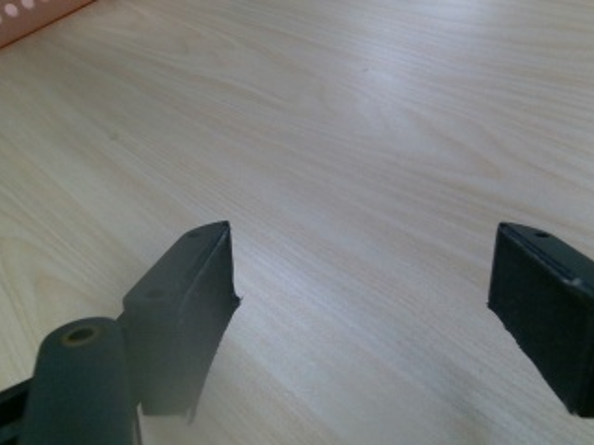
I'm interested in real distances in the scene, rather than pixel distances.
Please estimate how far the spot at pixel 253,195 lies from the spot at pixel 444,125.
~4.2 in
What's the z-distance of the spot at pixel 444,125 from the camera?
~8.1 in
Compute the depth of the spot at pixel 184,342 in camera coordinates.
~2.8 in
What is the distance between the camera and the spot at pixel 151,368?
~2.7 in
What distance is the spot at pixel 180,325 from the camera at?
~2.7 in
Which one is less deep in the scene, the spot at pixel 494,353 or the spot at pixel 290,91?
the spot at pixel 494,353
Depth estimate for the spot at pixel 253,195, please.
~8.0 in
